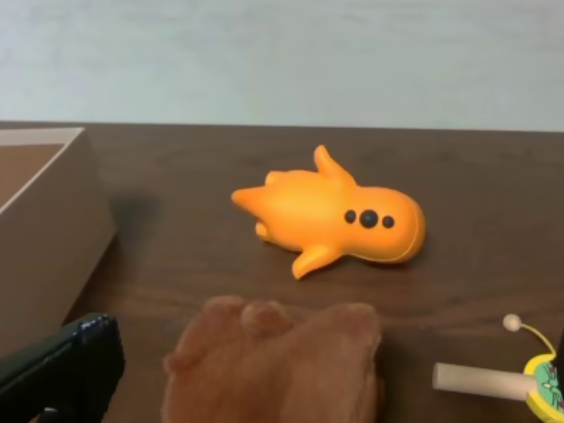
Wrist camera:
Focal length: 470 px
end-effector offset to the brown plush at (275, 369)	left: 2.7 centimeters, down: 9.0 centimeters, forward: 8.3 centimeters
